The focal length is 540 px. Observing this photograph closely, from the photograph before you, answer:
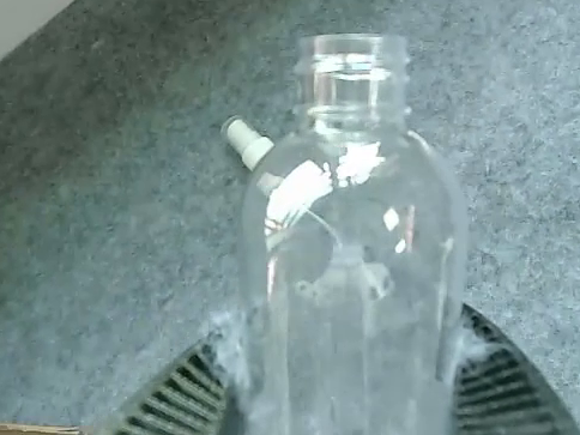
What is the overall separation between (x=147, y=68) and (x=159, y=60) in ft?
0.03

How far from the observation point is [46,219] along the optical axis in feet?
1.23

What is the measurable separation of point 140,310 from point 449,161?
0.710 feet

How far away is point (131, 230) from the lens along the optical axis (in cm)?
36.1

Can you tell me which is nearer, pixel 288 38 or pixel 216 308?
pixel 216 308

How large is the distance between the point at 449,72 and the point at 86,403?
1.017ft

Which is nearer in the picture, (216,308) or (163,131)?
(216,308)

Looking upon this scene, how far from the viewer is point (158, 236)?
0.36 m

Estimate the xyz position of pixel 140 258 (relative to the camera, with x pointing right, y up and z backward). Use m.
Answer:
(-0.097, -0.027, -0.355)

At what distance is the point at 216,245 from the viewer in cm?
34.9

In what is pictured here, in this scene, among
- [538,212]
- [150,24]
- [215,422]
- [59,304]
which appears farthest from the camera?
[150,24]

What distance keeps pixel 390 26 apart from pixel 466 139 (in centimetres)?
9.3

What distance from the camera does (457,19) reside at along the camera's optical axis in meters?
0.36

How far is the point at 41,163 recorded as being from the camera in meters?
0.39

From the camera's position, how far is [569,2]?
0.35 metres

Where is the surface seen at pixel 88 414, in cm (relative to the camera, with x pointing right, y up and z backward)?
(-12.5, -12.2, -33.5)

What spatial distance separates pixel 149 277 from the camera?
13.82 inches
